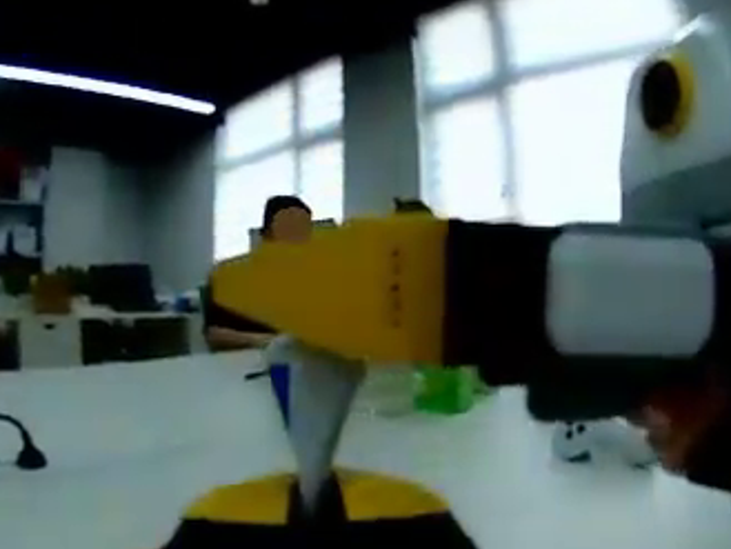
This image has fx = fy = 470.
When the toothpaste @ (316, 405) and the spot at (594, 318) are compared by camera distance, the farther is the toothpaste @ (316, 405).
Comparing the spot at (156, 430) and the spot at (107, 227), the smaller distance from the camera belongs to the spot at (156, 430).
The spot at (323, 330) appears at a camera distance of 0.08 m.
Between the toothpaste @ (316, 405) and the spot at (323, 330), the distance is 0.02 m.
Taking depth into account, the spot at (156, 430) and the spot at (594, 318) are 0.61 m apart.
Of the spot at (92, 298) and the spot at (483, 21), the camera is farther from the spot at (92, 298).
